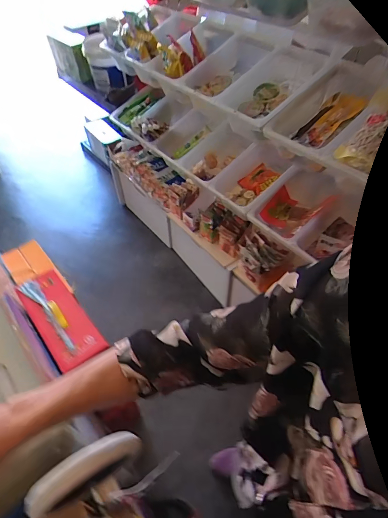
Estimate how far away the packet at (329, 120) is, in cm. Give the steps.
Endpoints: (302, 144), (355, 95)
Actual size ≈ 20.5 cm
Apparent size = √((355 - 302)² + (144 - 95)²) = 72 px
Focal length ≈ 320 px
Distance from the camera = focal length × actual size / apparent size = 320 × 20.5 / 72 = 91.1 cm
